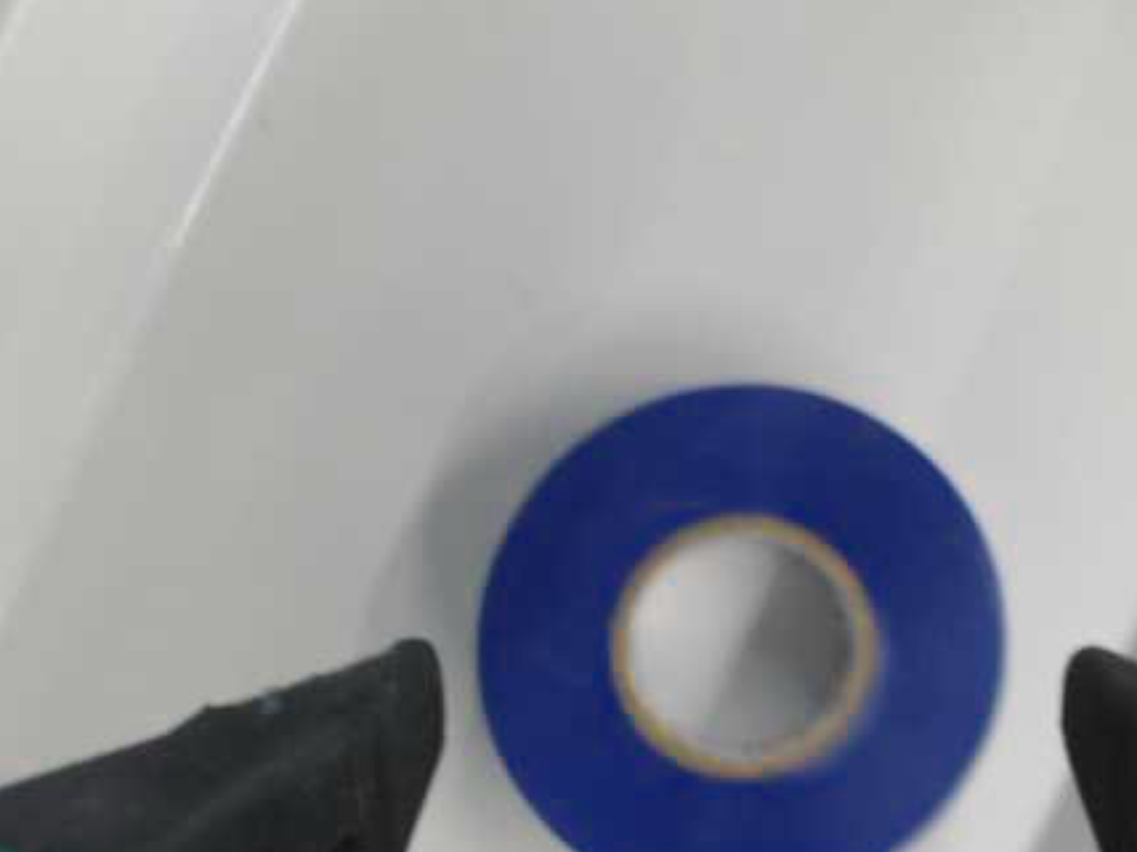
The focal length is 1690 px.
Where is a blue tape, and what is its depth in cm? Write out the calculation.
Location: (800, 457)
Edge pixels: (479, 644), (1000, 644)
Apparent size = 1000 - 479 = 521 px
True size ≈ 7.3 cm
Distance from the camera = focal length × true size / apparent size = 1690 × 7.3 / 521 = 23.7 cm
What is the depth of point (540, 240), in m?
0.254
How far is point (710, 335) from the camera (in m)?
0.255
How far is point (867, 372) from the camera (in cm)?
25.6
